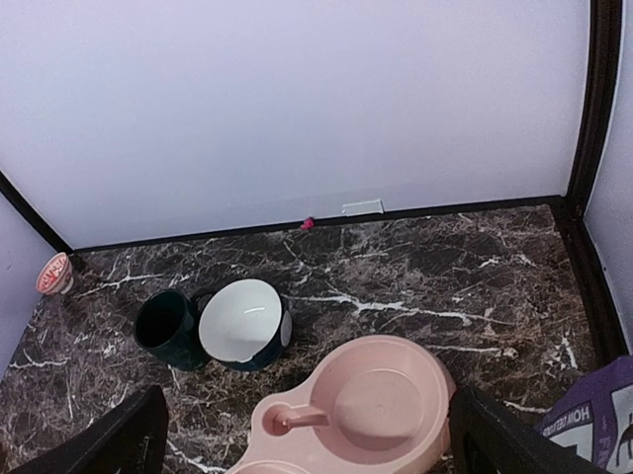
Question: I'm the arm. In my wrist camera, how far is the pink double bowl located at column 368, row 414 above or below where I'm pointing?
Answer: 20.9 centimetres down.

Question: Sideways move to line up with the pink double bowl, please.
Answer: 6.1 centimetres to the right.

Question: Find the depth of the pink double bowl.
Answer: 31.1 centimetres.

